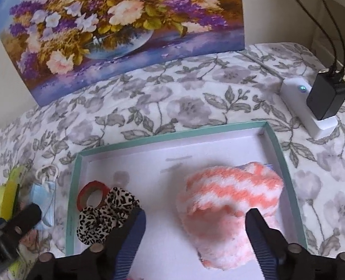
straight-line distance the black charger at pixel column 322, row 98 to the orange-and-white fuzzy cloth at pixel column 230, row 200:
0.20 m
the flower painting at pixel column 123, row 13 to point column 61, row 149 dist:
0.31 m
sensor-to-point column 61, row 149 distance:
0.34 m
viewer distance to the flower painting at pixel column 123, row 13:
0.32 m
